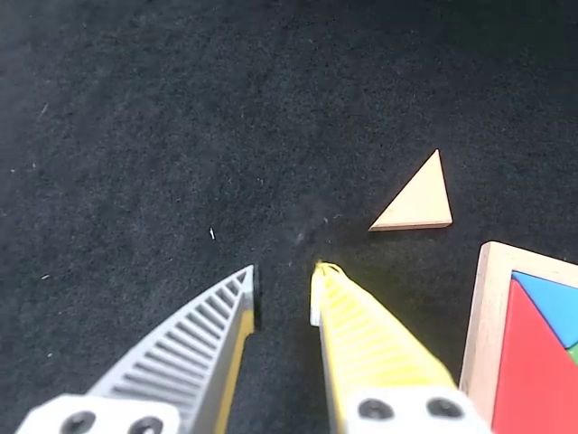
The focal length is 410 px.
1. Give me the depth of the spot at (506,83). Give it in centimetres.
20.2 cm, roughly.
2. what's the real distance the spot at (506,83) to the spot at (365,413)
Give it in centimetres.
Looks like 18.8 cm.
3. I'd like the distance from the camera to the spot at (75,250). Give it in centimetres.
Looks like 16.9 cm.
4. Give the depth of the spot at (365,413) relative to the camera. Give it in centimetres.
It's 7.4 cm away.
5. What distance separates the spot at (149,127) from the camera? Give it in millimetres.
It's 187 mm away.
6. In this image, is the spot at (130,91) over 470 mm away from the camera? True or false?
False.
